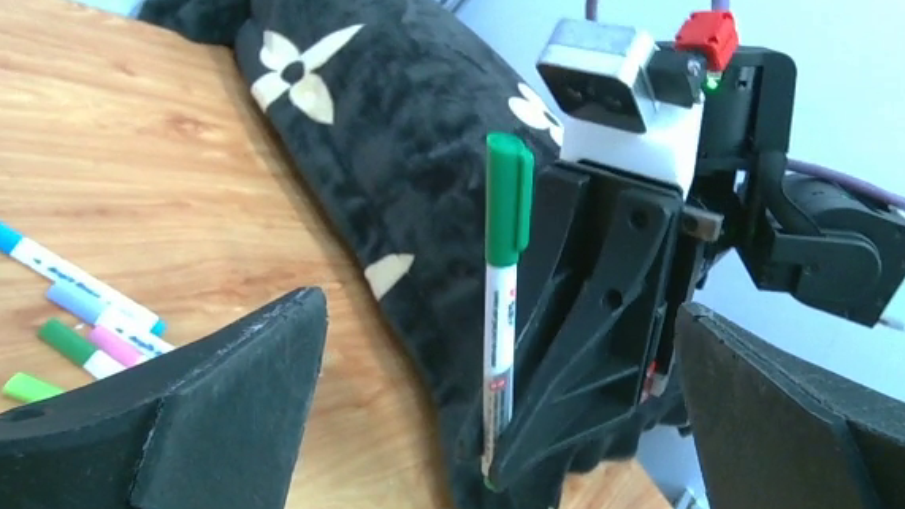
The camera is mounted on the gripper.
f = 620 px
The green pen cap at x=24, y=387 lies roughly 0.290 m from the fingertips.
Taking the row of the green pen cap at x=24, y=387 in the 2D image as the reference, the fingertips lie above it.
